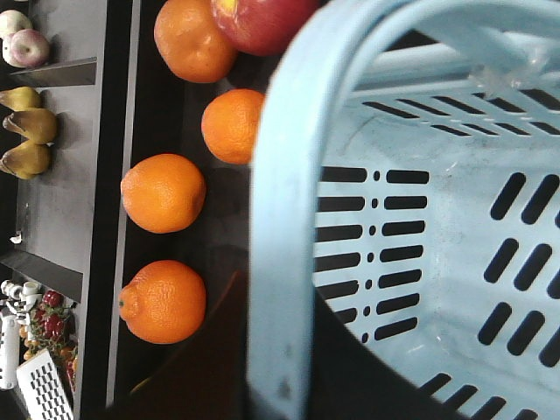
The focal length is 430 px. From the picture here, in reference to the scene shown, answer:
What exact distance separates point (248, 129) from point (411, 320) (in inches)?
8.21

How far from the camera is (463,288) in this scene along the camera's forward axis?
0.291 metres

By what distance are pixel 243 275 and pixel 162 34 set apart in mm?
394

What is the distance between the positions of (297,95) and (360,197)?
19.5 cm

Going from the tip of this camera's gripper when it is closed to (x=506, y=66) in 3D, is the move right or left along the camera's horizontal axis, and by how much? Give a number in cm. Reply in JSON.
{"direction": "right", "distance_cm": 7.7}

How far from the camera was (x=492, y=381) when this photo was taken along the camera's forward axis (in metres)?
0.267

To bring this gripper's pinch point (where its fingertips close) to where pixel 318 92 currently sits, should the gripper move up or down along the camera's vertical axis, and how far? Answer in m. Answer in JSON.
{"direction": "up", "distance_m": 0.047}

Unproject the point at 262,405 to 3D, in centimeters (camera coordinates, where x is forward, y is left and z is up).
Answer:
(7.4, 0.1, -3.6)

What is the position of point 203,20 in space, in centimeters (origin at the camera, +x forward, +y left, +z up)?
(42.9, 6.5, 17.0)

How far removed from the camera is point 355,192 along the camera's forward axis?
0.260 m

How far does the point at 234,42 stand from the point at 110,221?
1.166 ft

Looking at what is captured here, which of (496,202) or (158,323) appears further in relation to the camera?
(158,323)

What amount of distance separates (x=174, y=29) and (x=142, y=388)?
1.387 ft

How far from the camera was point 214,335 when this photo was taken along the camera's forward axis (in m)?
0.085

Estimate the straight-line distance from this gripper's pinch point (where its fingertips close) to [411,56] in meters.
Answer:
0.105

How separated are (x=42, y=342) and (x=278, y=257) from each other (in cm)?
95.9

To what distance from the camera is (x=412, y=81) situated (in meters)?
0.175

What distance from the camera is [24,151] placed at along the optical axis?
0.929 meters

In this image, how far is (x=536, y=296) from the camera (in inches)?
10.25

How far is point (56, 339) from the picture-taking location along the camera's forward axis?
82.9 centimetres

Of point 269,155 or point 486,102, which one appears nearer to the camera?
point 269,155

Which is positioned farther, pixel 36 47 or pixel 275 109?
pixel 36 47

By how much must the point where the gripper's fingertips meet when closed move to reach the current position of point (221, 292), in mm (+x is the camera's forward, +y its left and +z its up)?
(373, 55, -84)

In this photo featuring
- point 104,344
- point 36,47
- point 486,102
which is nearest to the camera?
point 486,102

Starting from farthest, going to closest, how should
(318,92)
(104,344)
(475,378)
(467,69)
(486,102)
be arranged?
1. (104,344)
2. (475,378)
3. (486,102)
4. (467,69)
5. (318,92)

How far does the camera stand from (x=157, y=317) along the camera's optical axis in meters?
0.465

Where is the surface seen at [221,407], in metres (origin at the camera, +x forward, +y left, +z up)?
(0.061, 0.007, -0.030)
